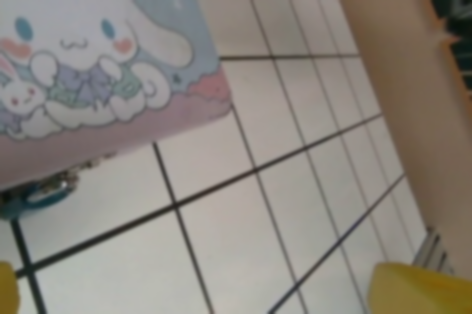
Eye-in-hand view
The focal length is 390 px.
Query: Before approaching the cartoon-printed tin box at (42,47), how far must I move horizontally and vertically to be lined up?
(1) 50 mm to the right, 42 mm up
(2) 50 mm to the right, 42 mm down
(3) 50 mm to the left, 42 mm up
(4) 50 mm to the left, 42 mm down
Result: (3)
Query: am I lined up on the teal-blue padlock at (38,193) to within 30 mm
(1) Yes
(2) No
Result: (2)
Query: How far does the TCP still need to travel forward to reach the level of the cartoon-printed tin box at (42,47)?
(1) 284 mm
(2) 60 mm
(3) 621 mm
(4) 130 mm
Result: (2)
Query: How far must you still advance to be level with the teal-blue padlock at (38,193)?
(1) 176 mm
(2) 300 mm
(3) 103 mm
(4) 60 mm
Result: (4)
